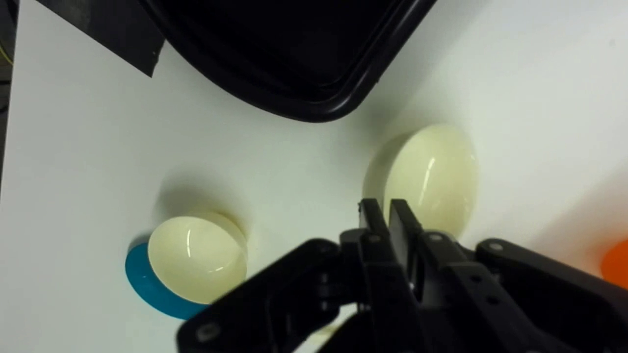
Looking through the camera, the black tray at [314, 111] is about 21.5 centimetres away.
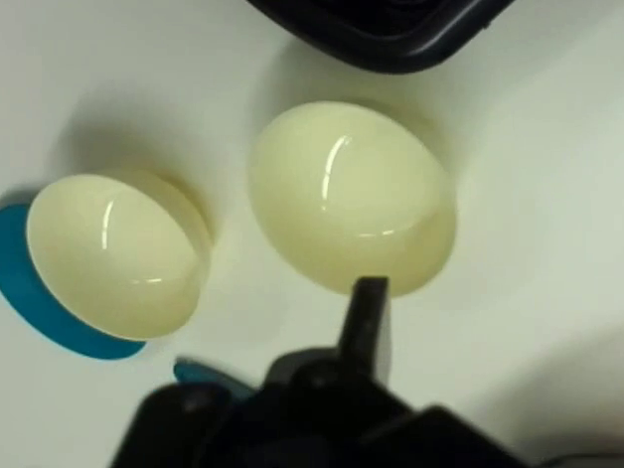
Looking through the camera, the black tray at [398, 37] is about 23.1 centimetres away.
